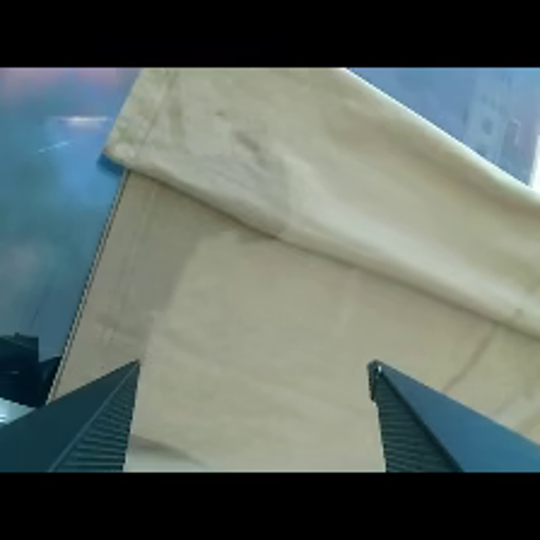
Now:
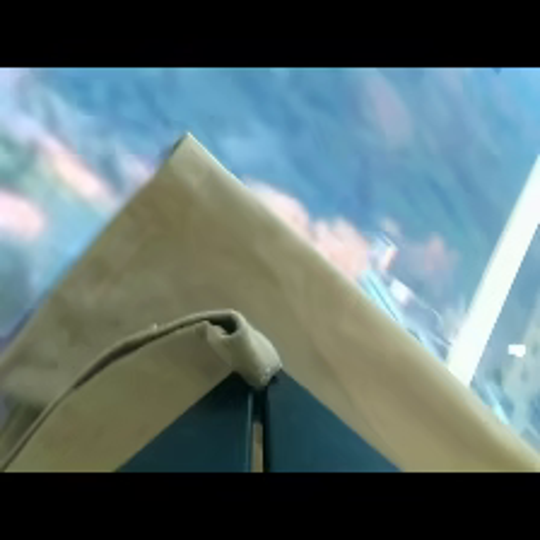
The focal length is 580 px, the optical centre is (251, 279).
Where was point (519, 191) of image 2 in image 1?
out of view
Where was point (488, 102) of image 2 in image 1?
out of view
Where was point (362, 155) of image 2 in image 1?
out of view
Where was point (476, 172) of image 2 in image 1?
out of view
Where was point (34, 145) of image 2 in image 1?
out of view
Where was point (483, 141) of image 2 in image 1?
out of view
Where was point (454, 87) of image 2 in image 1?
out of view
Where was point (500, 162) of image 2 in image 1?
out of view
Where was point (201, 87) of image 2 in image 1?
out of view
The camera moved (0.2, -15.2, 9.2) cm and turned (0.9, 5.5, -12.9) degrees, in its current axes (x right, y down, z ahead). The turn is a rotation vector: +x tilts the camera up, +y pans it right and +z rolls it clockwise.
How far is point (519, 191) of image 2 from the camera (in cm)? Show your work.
Match in image 1: out of view, so can't triangulate
Depth by eye: about 42.2 cm
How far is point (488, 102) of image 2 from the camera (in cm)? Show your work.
Match in image 1: out of view, so can't triangulate
Depth by eye: about 41.2 cm
